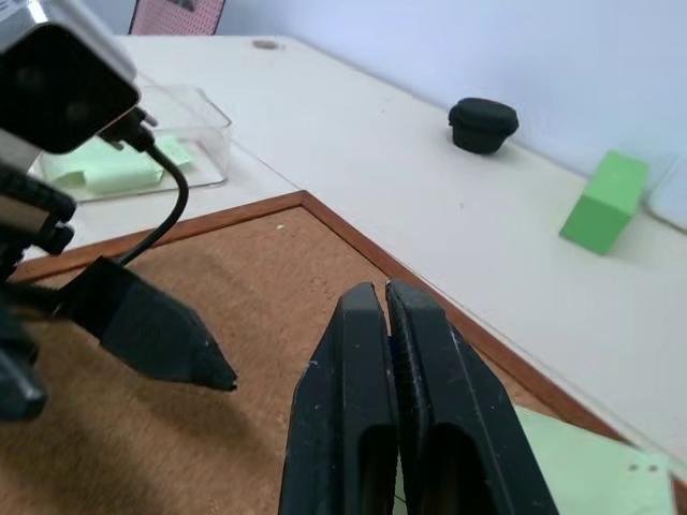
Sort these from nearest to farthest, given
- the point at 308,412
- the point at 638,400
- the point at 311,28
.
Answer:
the point at 308,412
the point at 638,400
the point at 311,28

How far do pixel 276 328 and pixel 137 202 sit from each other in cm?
16.7

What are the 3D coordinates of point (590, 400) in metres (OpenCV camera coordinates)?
(0.154, 0.087, 0.254)

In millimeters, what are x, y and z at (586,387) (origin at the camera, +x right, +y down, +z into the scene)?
(156, 82, 262)

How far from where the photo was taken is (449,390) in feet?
0.206

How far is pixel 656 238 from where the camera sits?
44.2cm

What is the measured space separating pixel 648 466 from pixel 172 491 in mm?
230

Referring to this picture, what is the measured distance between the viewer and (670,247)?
1.419 feet

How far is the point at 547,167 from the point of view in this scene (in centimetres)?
54.3

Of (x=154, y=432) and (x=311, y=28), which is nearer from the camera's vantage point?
(x=154, y=432)

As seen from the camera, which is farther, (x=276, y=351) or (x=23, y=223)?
(x=276, y=351)

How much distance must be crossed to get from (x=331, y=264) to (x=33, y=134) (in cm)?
19.3

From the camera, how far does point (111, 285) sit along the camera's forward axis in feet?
0.512

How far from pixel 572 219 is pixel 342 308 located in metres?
0.390

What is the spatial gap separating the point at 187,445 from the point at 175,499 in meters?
0.022

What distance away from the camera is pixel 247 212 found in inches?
12.82

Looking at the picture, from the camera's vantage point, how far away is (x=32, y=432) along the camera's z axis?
17.2 cm

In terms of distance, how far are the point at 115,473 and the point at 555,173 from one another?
1.808 feet

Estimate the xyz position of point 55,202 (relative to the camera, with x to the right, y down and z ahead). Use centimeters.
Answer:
(-9.4, -1.8, 13.8)

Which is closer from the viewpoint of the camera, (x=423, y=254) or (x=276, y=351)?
(x=276, y=351)

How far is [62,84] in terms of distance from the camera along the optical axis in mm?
129

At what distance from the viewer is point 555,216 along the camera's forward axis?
1.447 ft

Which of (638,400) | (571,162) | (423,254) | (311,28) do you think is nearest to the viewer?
(638,400)
